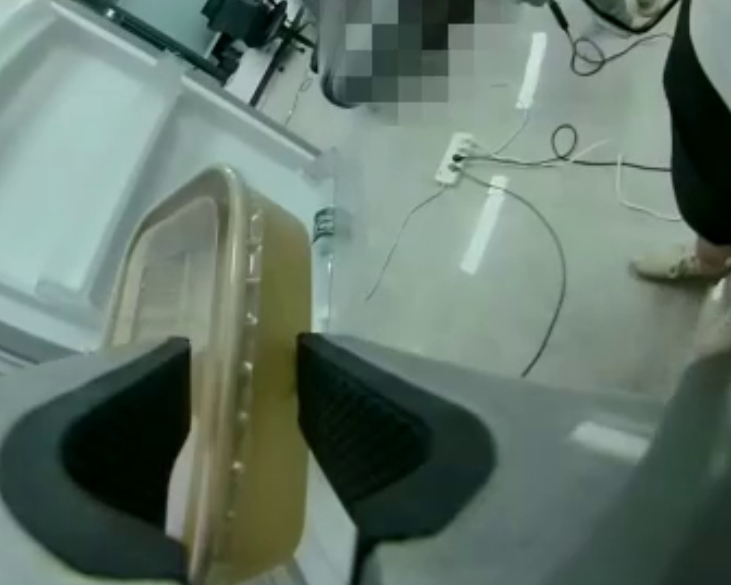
**Which of these two is further from the camera: the point at column 288, row 185, the tub at pixel column 236, row 264? Return JSON.**
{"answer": "point at column 288, row 185"}

**How far from the camera would you say the point at column 16, row 162 is? [metres] Return JSON.**
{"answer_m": 0.199}

**Estimate the camera's range to the point at column 101, row 196. [metres] Return JSON.**
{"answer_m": 0.267}

**Compare the point at column 436, row 198 with the point at column 153, row 7: which one is closer to the camera? Return JSON.**
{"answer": "point at column 436, row 198"}

**What distance separates the point at column 505, row 205 from the camera? [metres] Return JSON.**
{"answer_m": 1.176}

**So how far away from us is the point at column 514, row 307 in this picture? [metres] Return JSON.**
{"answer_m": 1.113}

